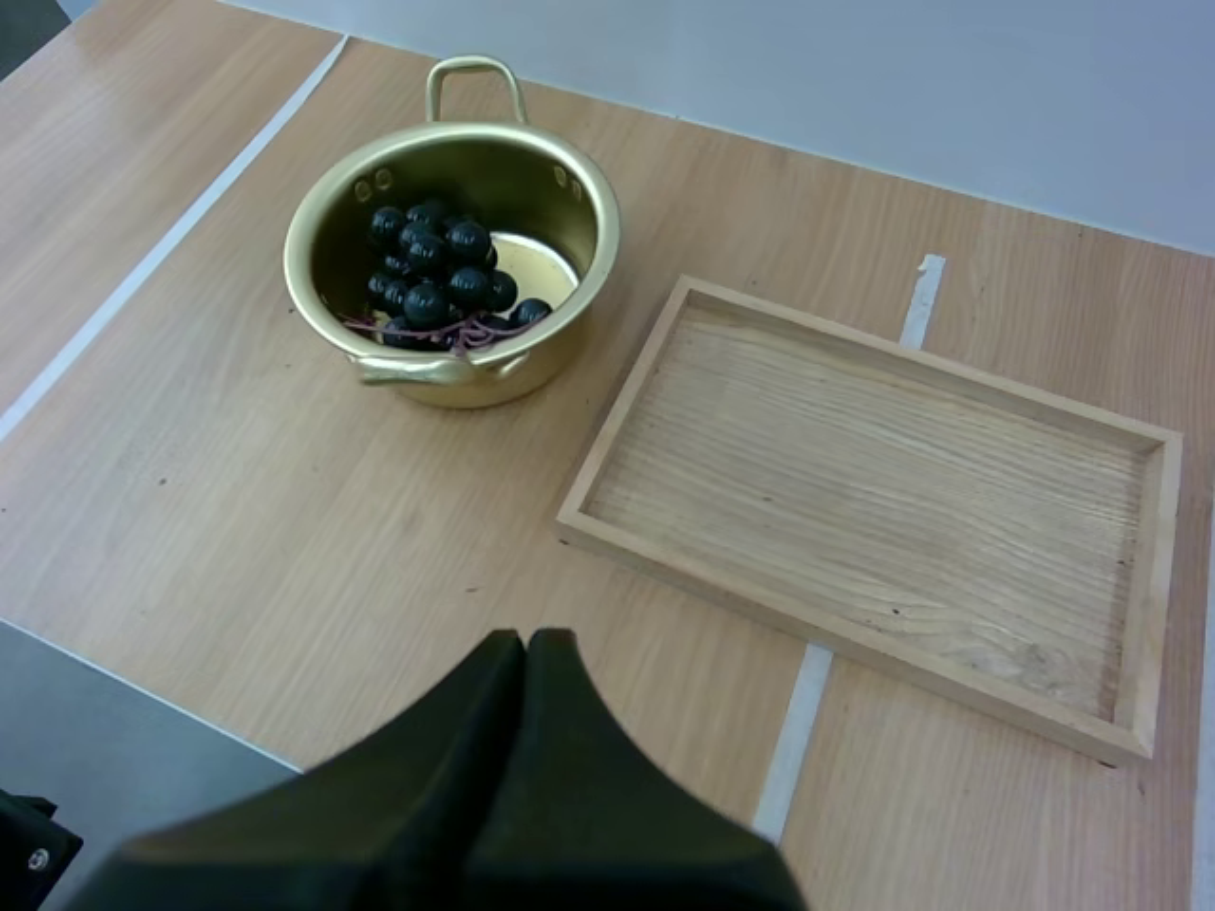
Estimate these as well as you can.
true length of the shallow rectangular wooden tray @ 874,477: 26.3 cm.
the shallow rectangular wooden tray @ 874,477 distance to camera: 36.3 cm.
